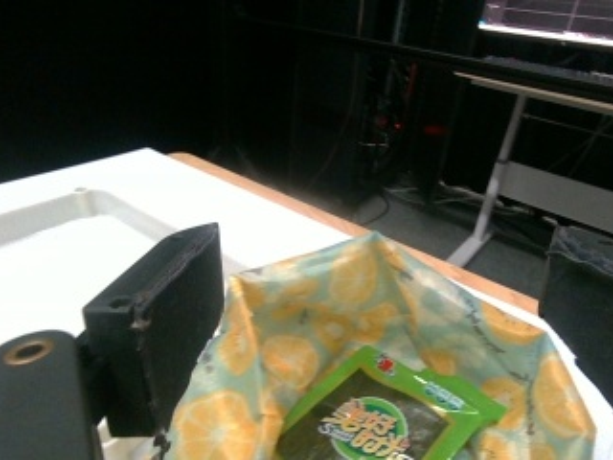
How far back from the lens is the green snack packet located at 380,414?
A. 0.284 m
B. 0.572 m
A.
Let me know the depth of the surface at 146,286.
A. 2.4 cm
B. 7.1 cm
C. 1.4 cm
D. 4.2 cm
B.
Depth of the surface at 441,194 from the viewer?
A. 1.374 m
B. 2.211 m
B.
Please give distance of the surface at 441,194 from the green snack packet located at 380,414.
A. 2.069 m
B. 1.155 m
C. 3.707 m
A.
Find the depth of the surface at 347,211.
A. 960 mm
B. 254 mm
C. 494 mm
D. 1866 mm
D.
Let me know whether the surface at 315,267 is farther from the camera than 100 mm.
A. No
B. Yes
B.
